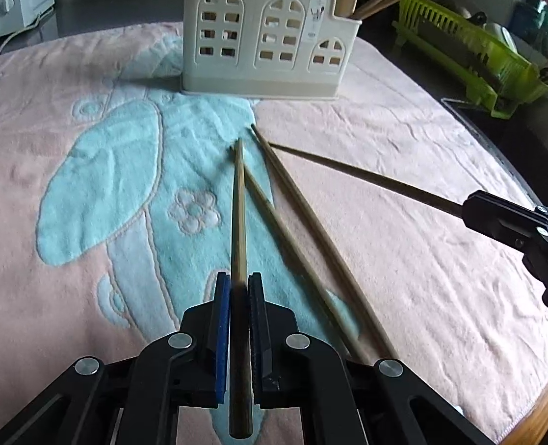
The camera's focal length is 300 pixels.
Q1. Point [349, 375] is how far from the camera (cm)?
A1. roughly 7.4 cm

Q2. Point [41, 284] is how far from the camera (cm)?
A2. roughly 14.7 cm

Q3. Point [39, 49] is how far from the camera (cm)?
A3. roughly 33.9 cm

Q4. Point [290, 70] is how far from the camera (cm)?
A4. roughly 30.0 cm

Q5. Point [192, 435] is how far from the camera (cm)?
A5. roughly 12.4 cm

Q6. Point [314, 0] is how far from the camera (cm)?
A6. roughly 23.6 cm

